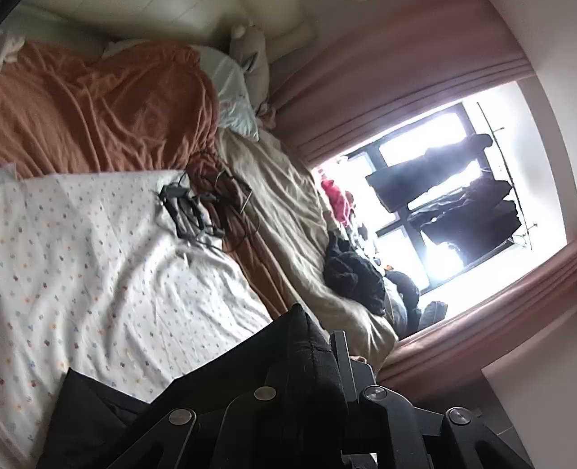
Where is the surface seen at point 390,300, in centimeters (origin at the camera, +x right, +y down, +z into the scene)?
(69.3, 44.4, 175.8)

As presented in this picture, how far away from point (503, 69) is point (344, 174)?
145.9 cm

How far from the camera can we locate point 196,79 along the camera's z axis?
706 mm

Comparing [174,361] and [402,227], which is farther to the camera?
[402,227]

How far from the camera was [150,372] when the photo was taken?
0.330 metres

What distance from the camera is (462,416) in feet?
0.178

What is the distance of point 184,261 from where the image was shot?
1.820 feet

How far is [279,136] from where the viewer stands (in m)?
1.469

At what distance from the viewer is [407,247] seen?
2455mm

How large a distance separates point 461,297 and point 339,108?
6.227ft

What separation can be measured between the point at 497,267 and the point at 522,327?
90.1 cm

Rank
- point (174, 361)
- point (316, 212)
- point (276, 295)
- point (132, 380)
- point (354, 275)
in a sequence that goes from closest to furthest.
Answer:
point (132, 380) < point (174, 361) < point (276, 295) < point (354, 275) < point (316, 212)

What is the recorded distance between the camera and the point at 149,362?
1.119 ft

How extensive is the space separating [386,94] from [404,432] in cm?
157.6

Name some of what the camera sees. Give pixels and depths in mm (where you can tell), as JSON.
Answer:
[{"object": "rust-brown blanket", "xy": [90, 103]}, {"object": "dotted white bed sheet", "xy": [90, 247], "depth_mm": 342}, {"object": "black garment", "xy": [311, 359]}, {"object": "beige duvet", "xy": [279, 207], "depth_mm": 1144}, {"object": "window", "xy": [446, 186]}]

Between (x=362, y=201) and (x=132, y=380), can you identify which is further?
(x=362, y=201)

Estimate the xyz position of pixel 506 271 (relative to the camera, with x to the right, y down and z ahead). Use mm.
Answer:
(2057, 291, 2017)

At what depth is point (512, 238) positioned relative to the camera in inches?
87.33
